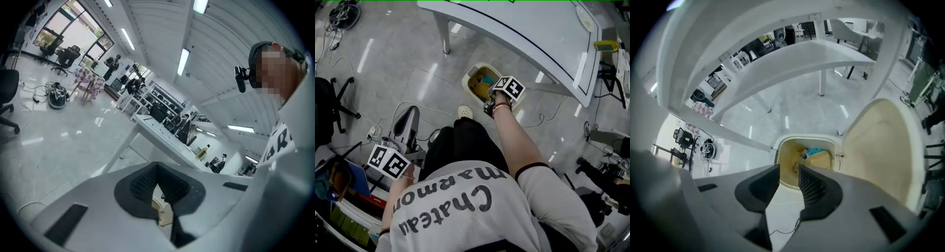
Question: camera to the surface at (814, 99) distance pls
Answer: 0.801 m

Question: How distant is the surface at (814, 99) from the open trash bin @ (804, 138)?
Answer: 0.683 m

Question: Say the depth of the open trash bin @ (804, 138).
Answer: 0.278 m

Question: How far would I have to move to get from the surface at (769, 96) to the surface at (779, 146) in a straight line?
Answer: 1.029 m

